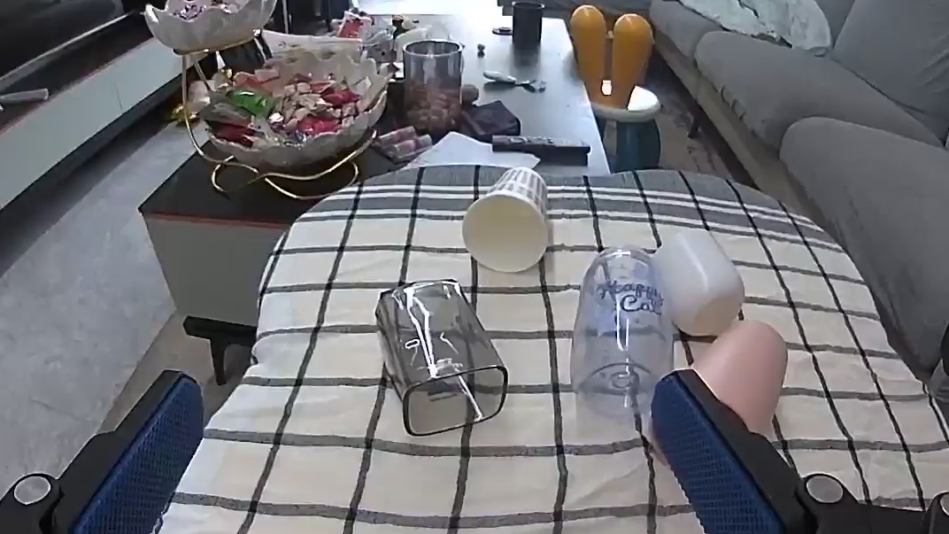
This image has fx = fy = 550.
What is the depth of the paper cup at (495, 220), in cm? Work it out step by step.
True size ≈ 7.3 cm
Endpoints: (464, 220), (548, 220)
Size in the image = 548 − 464 = 84 px
Distance = focal length × true size ÷ size in the image = 550 × 7.3 ÷ 84 = 47.8 cm
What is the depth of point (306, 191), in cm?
77.7
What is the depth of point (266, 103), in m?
0.802
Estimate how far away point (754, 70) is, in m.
1.306
